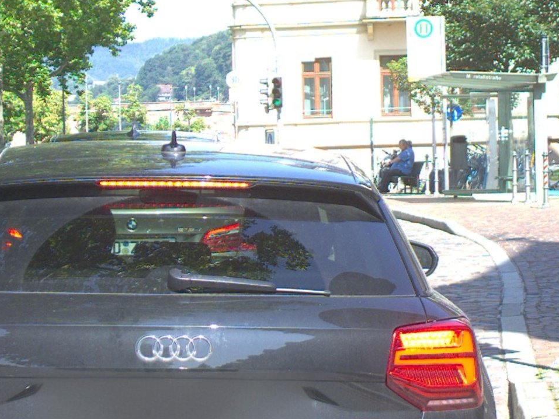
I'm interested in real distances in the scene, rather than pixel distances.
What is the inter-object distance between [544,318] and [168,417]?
10.9 metres

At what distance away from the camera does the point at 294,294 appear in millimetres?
5513

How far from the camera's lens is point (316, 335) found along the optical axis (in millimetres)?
5035

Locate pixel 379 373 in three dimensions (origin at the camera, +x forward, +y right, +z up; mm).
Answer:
(4936, 246, -401)

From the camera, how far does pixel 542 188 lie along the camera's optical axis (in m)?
33.4

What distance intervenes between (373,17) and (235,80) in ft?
17.1

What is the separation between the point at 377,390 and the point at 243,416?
368 mm

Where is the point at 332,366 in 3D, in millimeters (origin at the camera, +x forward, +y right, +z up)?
(5072, 134, -395)

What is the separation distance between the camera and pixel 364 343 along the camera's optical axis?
16.2ft

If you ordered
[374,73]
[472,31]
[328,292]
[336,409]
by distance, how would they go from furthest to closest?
[374,73] → [472,31] → [328,292] → [336,409]

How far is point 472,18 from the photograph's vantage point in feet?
145

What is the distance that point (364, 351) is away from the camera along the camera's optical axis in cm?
496

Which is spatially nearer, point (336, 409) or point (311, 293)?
point (336, 409)

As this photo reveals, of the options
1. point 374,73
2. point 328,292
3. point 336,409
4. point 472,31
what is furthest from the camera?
point 374,73

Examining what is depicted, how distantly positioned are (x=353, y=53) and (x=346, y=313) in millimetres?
64030

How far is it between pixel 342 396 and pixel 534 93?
116 ft

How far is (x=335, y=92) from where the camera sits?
227 ft

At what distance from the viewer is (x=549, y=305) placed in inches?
655

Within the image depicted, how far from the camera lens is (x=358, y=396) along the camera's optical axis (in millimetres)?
4930

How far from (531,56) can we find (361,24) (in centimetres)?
2559

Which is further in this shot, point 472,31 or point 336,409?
point 472,31

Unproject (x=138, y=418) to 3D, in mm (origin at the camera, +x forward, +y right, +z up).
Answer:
(4932, -347, -511)
